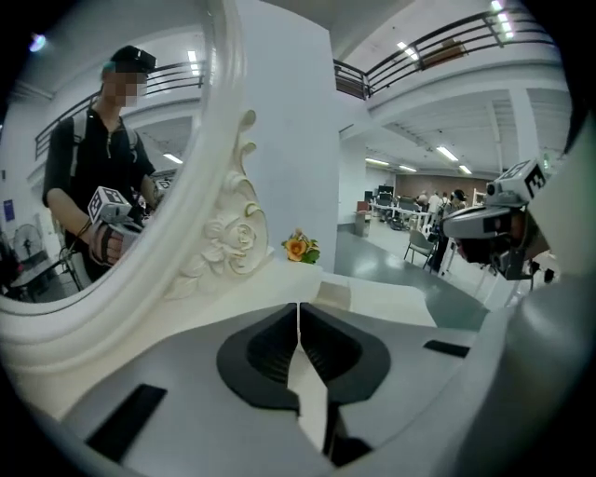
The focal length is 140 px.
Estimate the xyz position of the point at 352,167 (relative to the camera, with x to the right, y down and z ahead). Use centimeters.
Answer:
(163.5, -203.8, 374.5)

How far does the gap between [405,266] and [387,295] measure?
240.5cm

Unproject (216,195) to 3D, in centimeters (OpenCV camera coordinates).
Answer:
(-11.6, -5.9, 18.2)

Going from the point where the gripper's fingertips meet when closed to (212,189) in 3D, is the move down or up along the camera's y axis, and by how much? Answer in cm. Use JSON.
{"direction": "up", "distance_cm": 11.9}

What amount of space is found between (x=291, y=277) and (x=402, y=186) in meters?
6.017

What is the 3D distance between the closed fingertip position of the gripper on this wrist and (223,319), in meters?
0.156

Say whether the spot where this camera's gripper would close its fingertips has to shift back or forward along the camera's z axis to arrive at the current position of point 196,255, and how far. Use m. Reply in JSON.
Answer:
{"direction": "forward", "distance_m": 0.061}

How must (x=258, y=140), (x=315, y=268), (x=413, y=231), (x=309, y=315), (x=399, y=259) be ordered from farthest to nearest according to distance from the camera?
(x=399, y=259) > (x=413, y=231) > (x=258, y=140) > (x=315, y=268) > (x=309, y=315)

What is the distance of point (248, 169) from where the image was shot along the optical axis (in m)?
0.468

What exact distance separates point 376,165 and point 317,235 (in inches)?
200.38

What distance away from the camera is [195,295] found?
17.1 cm

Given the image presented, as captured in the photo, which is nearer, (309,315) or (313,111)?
(309,315)

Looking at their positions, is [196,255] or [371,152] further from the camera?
[371,152]

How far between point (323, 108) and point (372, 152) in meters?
4.710

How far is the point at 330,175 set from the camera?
1.997 feet

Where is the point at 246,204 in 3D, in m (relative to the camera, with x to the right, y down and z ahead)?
(-0.095, -0.059, 0.251)

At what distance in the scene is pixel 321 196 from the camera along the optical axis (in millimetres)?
620

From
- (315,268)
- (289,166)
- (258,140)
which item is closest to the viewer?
(315,268)

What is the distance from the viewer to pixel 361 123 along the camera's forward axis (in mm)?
2509

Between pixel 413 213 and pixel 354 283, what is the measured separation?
4.939 metres

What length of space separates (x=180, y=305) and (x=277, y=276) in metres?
0.189

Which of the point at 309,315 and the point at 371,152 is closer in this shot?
the point at 309,315

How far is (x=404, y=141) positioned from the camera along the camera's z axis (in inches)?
113.30

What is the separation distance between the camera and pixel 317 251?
37.4 centimetres

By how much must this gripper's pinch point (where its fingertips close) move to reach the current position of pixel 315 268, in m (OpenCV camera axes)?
(0.034, 0.022, 0.210)

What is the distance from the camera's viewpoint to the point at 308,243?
381mm

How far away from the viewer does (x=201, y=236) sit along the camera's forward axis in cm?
17.4
